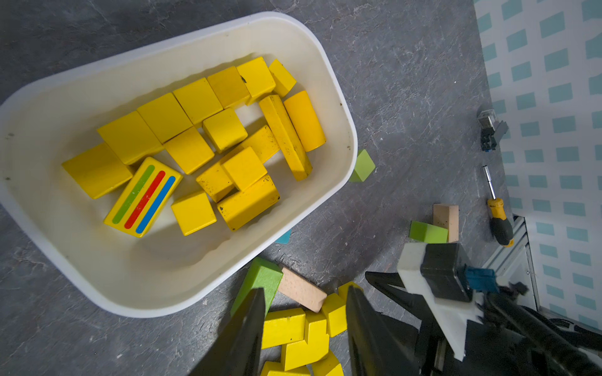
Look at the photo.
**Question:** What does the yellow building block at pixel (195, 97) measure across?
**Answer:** To fit around the yellow building block at pixel (195, 97), the fingers should spread 3.0 centimetres.

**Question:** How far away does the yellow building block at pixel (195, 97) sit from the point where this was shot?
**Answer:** The yellow building block at pixel (195, 97) lies at roughly 18.5 centimetres from the camera.

